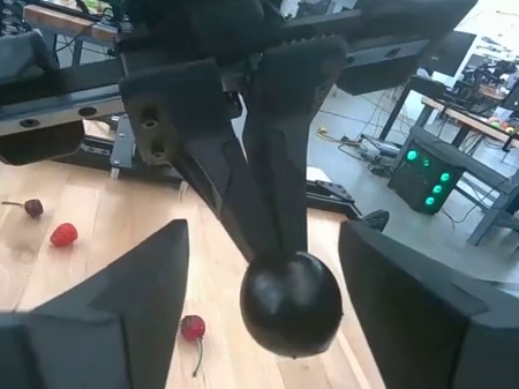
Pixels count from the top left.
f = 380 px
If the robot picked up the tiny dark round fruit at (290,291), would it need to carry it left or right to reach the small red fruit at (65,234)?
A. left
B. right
A. left

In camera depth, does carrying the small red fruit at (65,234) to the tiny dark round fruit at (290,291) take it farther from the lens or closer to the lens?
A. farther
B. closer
B. closer

